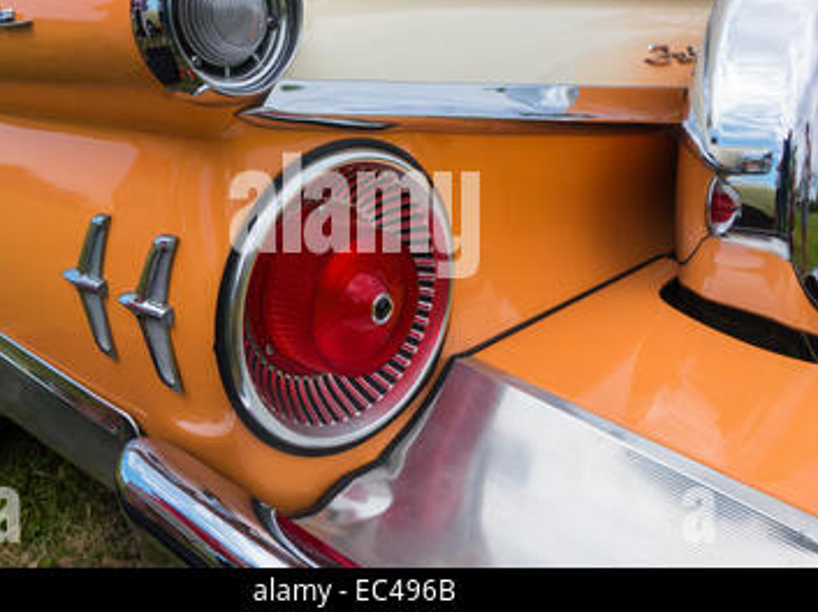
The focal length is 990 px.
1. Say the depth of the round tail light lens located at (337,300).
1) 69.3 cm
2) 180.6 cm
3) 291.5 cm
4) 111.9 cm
1) 69.3 cm
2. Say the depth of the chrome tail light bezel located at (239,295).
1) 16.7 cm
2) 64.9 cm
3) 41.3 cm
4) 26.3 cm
2) 64.9 cm
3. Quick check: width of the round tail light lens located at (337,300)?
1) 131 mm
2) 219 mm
2) 219 mm
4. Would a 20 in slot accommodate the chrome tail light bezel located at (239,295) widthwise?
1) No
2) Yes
2) Yes
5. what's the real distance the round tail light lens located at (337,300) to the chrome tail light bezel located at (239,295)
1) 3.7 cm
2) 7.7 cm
2) 7.7 cm
